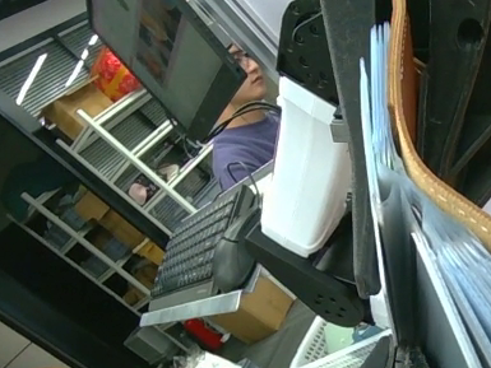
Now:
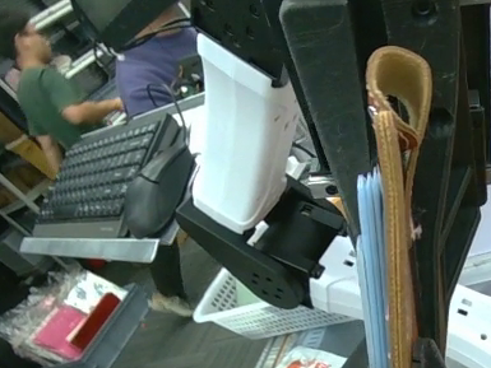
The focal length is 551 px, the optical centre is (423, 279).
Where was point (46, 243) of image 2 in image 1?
[158, 315]
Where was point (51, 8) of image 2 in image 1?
[160, 127]
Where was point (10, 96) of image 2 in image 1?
[133, 206]
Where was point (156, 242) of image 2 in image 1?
[239, 292]
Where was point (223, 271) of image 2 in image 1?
[313, 326]
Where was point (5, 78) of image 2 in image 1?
[129, 192]
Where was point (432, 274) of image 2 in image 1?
moved
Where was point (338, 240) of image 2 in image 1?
hidden
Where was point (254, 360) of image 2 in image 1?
out of view
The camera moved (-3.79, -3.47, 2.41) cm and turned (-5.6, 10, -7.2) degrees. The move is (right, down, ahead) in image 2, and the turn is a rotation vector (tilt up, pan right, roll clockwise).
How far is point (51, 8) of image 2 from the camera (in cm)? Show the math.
In image 1: (160, 127)
Lens distortion: too large to triangulate
Depth ≈ 366.7 cm
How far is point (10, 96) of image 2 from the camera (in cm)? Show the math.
In image 1: (133, 206)
Lens distortion: too large to triangulate
Depth ≈ 364.9 cm
